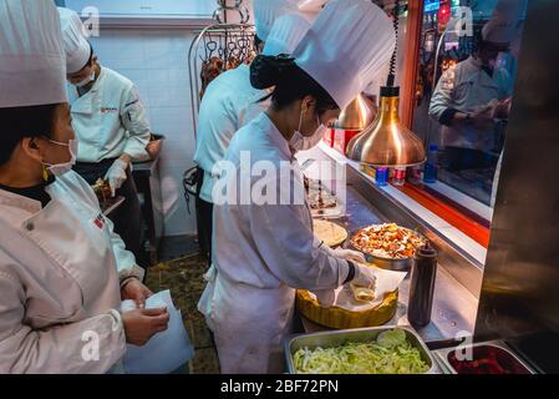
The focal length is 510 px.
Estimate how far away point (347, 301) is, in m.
1.246
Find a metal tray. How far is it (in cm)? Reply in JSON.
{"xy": [352, 337], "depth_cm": 117.0}
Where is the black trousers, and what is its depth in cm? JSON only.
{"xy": [122, 213], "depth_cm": 233.9}
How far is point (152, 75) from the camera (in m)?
2.853
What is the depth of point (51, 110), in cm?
95.7
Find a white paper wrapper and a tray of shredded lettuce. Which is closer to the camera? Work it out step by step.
White paper wrapper: at (380, 291), depth ≈ 125.9 cm
Tray of shredded lettuce: at (364, 357), depth ≈ 111.8 cm
Compare the depths: 111.8 < 125.9
Closer: tray of shredded lettuce
